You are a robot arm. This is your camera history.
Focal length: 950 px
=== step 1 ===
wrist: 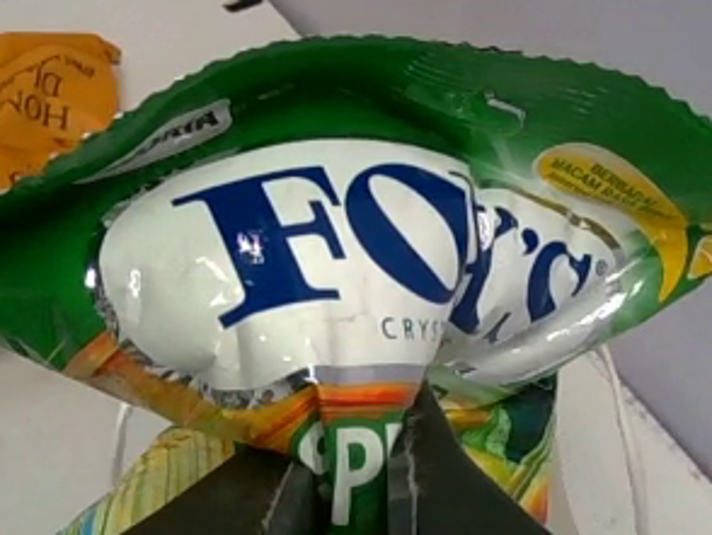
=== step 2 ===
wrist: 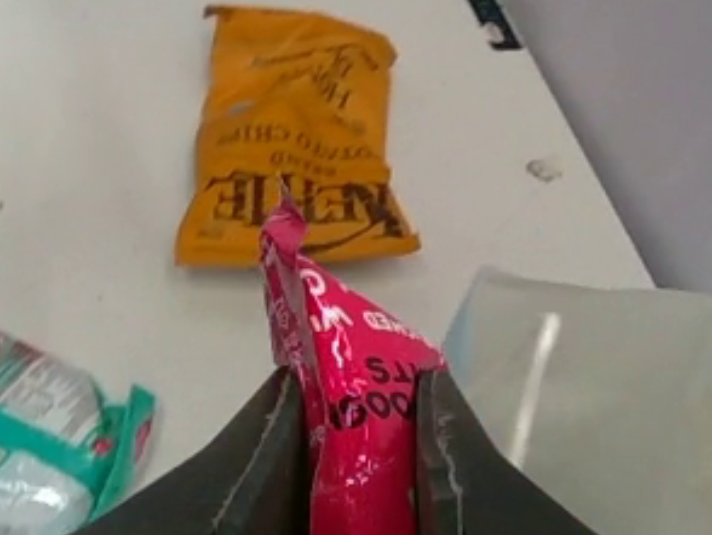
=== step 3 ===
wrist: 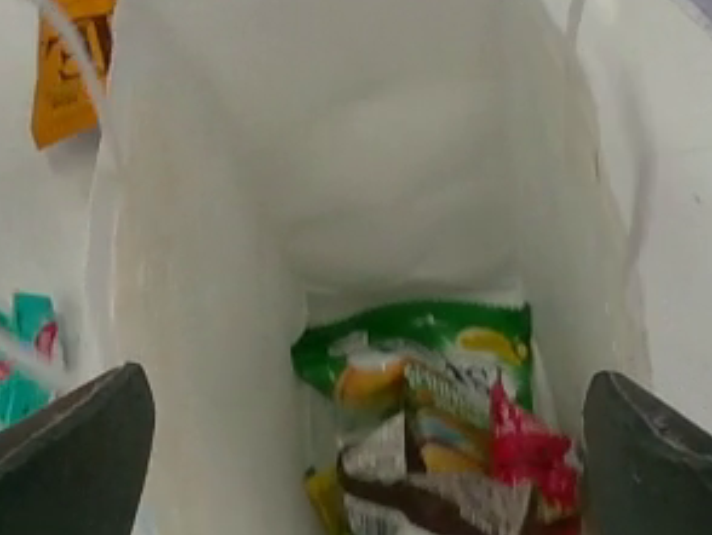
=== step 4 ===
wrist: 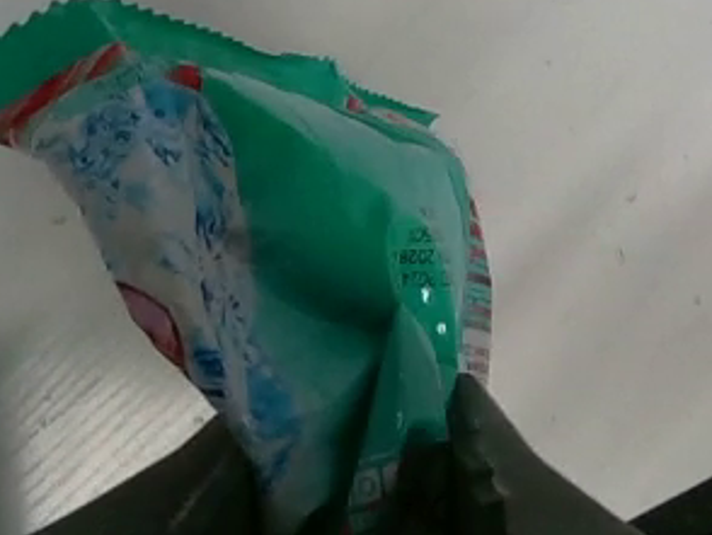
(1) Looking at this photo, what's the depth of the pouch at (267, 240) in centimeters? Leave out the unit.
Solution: 11.8
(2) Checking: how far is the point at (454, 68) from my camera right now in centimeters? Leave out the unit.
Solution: 25.5
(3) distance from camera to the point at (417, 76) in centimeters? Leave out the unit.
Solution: 25.1
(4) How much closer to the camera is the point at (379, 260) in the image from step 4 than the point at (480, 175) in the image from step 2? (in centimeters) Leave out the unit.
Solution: 69.1
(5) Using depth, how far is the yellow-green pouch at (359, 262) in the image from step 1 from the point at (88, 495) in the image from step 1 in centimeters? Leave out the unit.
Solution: 50.2
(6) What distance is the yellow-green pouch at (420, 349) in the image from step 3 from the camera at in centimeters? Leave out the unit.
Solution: 44.0
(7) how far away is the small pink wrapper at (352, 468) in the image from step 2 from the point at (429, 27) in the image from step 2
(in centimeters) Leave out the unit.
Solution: 83.9
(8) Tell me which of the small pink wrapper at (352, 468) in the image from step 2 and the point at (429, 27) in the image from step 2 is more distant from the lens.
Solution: point at (429, 27) in the image from step 2
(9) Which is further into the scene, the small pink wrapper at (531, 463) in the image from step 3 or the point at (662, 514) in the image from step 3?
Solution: small pink wrapper at (531, 463) in the image from step 3
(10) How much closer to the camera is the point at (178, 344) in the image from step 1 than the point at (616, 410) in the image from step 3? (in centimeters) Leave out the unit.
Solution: 2.1
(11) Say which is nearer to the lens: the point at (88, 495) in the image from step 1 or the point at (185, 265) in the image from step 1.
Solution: point at (185, 265) in the image from step 1
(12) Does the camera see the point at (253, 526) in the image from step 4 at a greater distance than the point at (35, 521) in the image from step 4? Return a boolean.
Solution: False
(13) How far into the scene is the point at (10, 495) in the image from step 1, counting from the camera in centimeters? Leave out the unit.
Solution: 56.5
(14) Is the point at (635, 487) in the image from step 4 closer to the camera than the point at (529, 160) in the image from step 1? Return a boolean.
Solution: False
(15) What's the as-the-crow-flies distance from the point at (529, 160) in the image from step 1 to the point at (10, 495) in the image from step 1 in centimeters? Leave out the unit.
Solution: 51.2
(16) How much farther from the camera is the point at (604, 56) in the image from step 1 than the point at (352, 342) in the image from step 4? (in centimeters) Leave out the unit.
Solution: 41.0
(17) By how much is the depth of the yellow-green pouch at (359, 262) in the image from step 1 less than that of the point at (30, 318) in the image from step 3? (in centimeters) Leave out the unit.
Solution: 40.4
